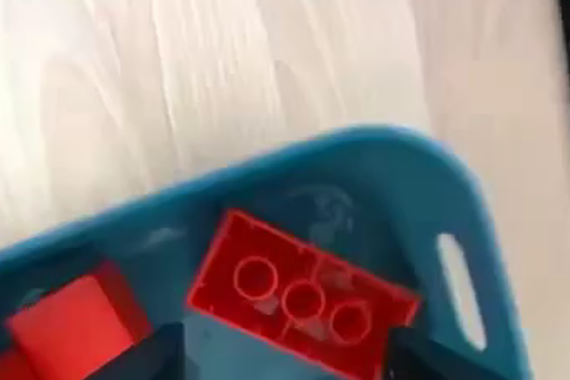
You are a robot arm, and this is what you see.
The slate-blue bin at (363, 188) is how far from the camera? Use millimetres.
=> 209 millimetres
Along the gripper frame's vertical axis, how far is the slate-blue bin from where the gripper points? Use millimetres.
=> 10 millimetres up
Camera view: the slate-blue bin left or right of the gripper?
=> Right
